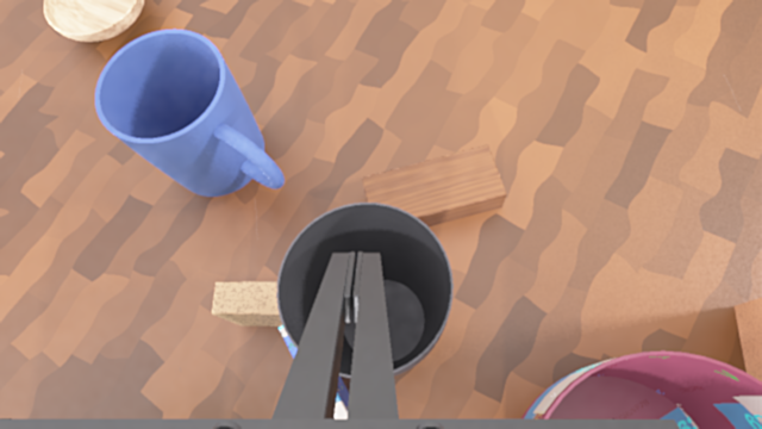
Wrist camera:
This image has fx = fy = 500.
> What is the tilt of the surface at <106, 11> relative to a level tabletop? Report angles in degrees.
roughly 0°
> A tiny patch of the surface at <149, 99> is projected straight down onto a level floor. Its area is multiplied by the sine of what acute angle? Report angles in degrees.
roughly 3°
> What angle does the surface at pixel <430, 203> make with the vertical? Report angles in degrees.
roughly 90°
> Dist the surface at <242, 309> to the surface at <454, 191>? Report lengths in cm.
roughly 16 cm
